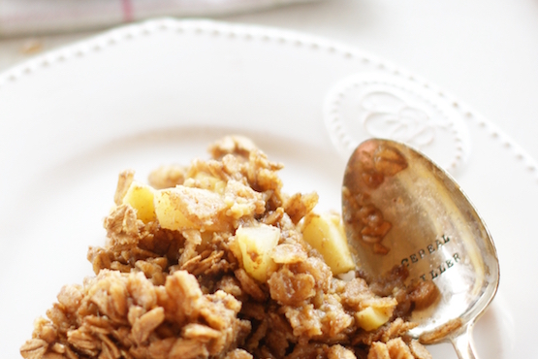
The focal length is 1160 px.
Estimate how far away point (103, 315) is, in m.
0.312
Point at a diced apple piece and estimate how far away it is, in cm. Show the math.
Pixel: (187, 208)
Endpoints: (154, 206), (222, 210)
Span in pixels = sqrt((222 - 154)^2 + (210 - 206)^2) = 68 px
True span ≈ 1.9 cm
Distance = focal length * true span / span in pixels = 1160 * 1.9 / 68 = 32.4 cm
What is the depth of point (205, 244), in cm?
32.8
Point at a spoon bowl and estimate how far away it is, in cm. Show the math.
Pixel: (419, 234)
Endpoints: (361, 146), (475, 319)
Span in pixels = sqrt((475 - 361)^2 + (319 - 146)^2) = 207 px
True span ≈ 6.2 cm
Distance = focal length * true span / span in pixels = 1160 * 6.2 / 207 = 34.7 cm
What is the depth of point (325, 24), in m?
0.452
